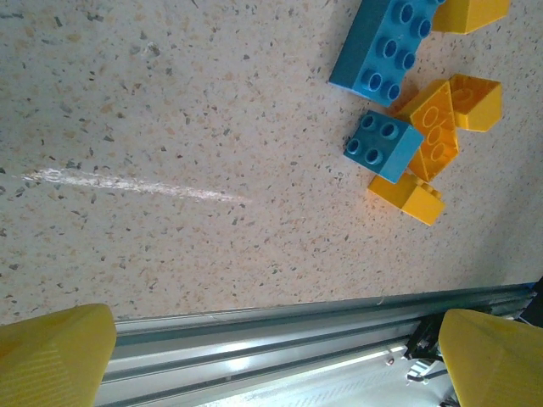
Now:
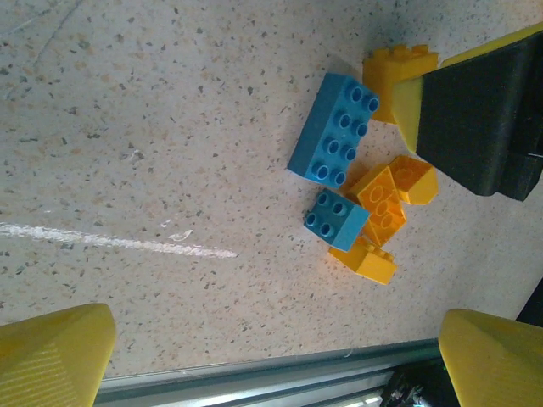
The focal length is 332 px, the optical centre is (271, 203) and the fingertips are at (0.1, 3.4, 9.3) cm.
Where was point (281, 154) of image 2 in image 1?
[323, 62]
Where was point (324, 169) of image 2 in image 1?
[377, 77]
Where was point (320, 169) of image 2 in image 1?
[372, 77]
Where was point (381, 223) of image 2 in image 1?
[431, 154]
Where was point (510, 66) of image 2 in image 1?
out of view
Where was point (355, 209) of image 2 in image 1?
[409, 130]
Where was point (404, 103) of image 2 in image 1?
out of view
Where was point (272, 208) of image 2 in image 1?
[310, 131]
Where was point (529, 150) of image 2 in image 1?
out of view
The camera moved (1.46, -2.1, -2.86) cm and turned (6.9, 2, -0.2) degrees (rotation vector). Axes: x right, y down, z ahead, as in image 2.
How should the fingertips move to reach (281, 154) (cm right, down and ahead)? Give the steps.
Same point in image 1: (323, 62)
Lens distortion: small
With the camera's turn undone = (323, 62) rotated by (-6.9, -2, 0.2) degrees = (310, 108)
Parallax in y = 108 - 154 = -46 px
Pixels from centre = 108 - 203 = -95 px
Depth = (focal length · move down - pixels from centre · move ahead) / parallax = (332 · (-2.1) - (-95) · (-2.86)) / (-46) = (-697.2 - 271.7) / (-46) = -968.9 / (-46) = 21.1 cm
Right of the camera = (x - centre x) · depth / focal length = (281 - 271) · 21.1 / 332 = 0.6 cm
Down from the camera = (y - centre y) · depth / focal length = (154 - 203) · 21.1 / 332 = -3.1 cm
Offset = (right, down, depth) - fingertips = (0.6, -3.1, 21.1) - (0.1, 3.4, 9.3) = (0.5, -6.5, 11.8) cm
Between the fingers? no
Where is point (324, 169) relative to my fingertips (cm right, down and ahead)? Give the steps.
Same point in image 1: (377, 77)
Lens distortion: small
With the camera's turn undone = (377, 77) rotated by (-6.9, -2, 0.2) degrees = (361, 122)
Parallax in y = 122 - 169 = -47 px
Pixels from centre = 122 - 203 = -81 px
Depth = (focal length · move down - pixels from centre · move ahead) / parallax = (332 · (-2.1) - (-81) · (-2.86)) / (-47) = (-697.2 - 231.66) / (-47) = -928.86 / (-47) = 19.8 cm
Right of the camera = (x - centre x) · depth / focal length = (324 - 271) · 19.8 / 332 = 3.2 cm
Down from the camera = (y - centre y) · depth / focal length = (169 - 203) · 19.8 / 332 = -2.0 cm
Offset = (right, down, depth) - fingertips = (3.2, -2.0, 19.8) - (0.1, 3.4, 9.3) = (3.1, -5.4, 10.5) cm
Between the fingers? no
